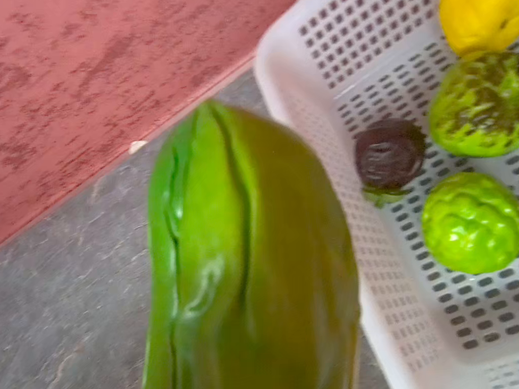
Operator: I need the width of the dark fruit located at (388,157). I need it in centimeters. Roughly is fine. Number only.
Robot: 6
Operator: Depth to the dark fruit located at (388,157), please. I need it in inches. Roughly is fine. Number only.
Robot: 11
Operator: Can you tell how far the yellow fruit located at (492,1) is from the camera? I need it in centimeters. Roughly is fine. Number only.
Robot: 26
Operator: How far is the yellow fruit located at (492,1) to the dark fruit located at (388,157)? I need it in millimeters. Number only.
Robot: 129
